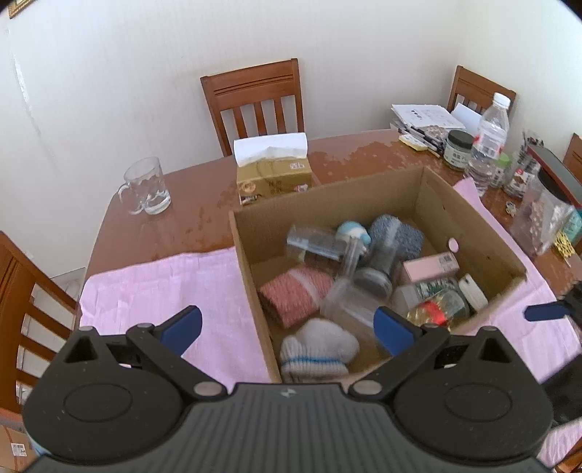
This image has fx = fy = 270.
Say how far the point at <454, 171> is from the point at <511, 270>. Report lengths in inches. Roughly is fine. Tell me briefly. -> Just about 15 inches.
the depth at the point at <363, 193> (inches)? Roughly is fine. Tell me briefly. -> About 14 inches from the camera.
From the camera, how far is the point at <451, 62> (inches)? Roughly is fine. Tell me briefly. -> Its depth is about 40 inches.
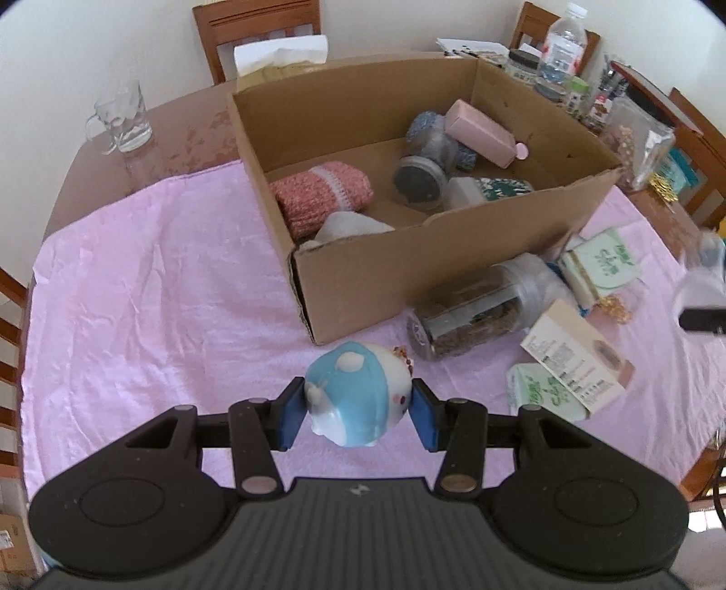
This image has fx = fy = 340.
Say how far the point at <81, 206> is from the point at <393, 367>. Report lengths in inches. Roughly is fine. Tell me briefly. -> Just about 18 inches.
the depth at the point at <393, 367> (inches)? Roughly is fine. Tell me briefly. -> About 5 inches from the camera.
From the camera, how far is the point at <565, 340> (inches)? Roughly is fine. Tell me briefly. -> Its depth is about 7 inches.
